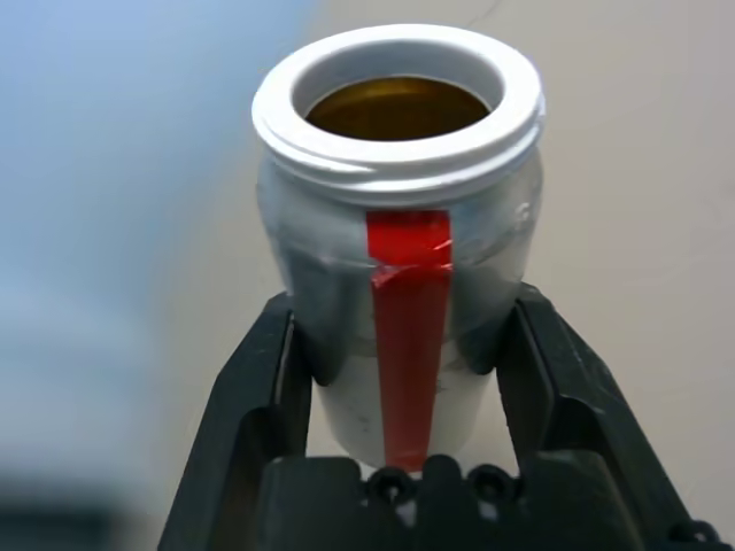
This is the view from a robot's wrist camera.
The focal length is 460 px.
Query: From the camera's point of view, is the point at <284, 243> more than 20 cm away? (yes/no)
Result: no
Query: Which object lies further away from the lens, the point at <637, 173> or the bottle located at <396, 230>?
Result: the point at <637, 173>
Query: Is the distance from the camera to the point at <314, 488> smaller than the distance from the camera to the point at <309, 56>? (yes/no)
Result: yes
